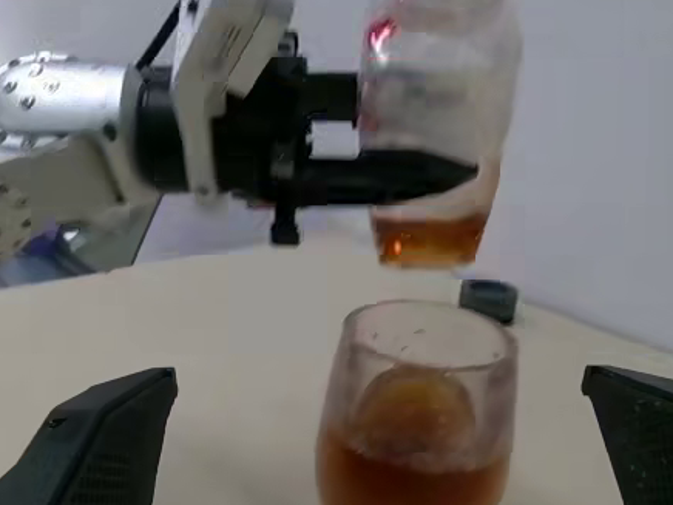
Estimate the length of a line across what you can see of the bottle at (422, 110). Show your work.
True size ≈ 6.0 cm
Edge pixels: (361, 107), (510, 115)
Size in the image = √((510 - 361)² + (115 - 107)²) = 149 px
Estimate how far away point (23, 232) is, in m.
0.27
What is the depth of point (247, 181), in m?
0.26
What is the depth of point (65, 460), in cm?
6.8
